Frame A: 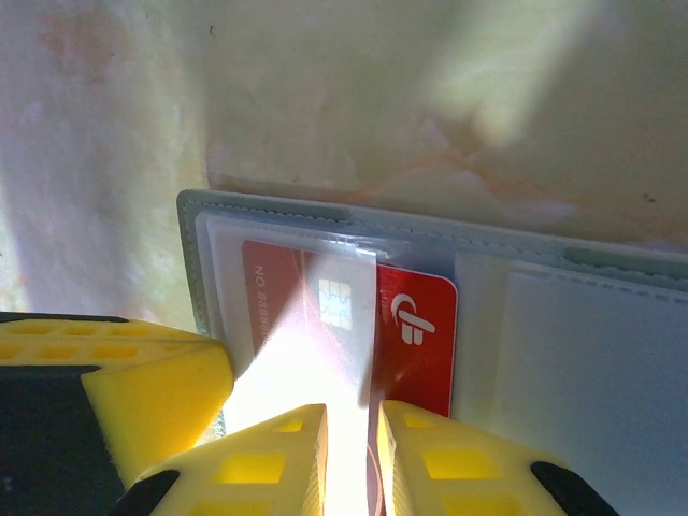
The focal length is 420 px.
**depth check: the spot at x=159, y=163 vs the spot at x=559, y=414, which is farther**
That's the spot at x=159, y=163.

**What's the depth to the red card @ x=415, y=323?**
Close to 0.08 metres.

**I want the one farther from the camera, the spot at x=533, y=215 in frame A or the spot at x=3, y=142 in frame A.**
The farther one is the spot at x=3, y=142 in frame A.

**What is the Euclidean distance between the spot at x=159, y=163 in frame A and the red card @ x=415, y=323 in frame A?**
My estimate is 0.10 metres.

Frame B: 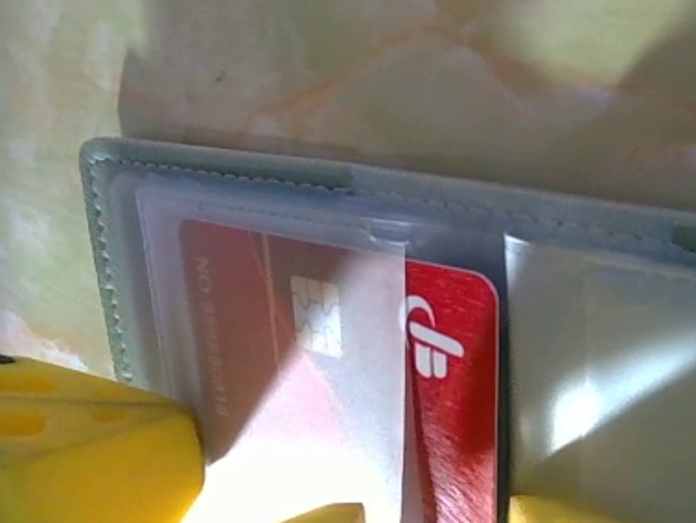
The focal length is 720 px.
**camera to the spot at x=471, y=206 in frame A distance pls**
It's about 0.08 metres away.

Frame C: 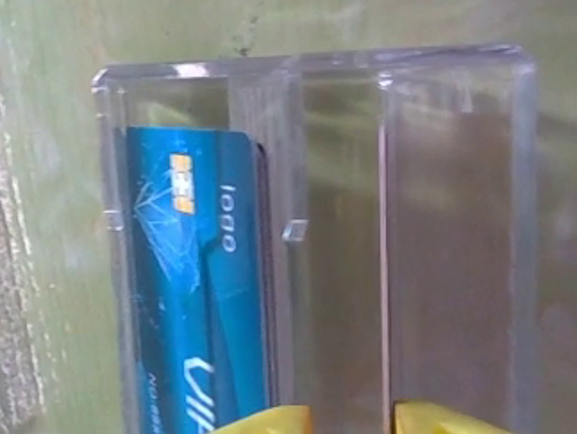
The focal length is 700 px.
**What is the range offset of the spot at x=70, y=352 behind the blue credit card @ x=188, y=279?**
Something like 0.05 metres.

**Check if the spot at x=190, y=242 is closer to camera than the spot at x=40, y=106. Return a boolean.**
True

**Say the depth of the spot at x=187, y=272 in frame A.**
Depth: 0.13 metres.

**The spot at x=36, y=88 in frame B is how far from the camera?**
About 0.14 metres.

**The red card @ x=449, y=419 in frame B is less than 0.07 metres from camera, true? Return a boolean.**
False

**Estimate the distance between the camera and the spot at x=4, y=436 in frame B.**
0.11 metres.

